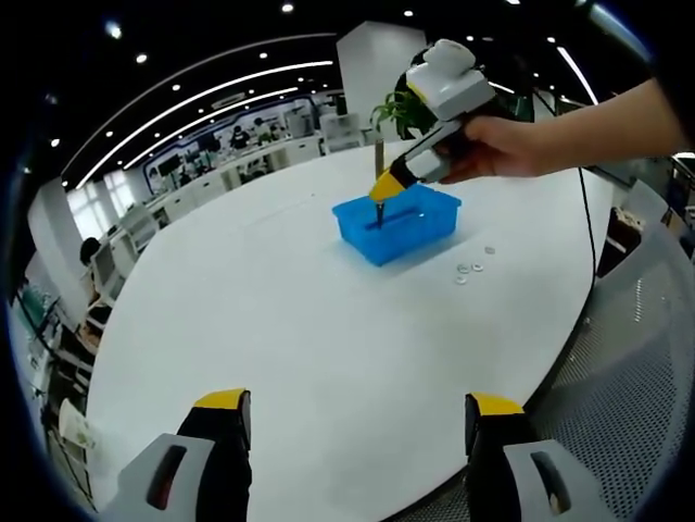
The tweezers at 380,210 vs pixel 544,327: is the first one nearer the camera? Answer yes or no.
no

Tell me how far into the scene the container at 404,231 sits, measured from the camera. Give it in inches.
Close to 11.2 inches.

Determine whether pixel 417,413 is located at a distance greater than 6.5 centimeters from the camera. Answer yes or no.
yes

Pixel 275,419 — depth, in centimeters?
It's roughly 16.6 centimeters from the lens.

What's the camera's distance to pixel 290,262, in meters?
It's 0.339 meters away.

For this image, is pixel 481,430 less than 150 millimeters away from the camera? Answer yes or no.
yes

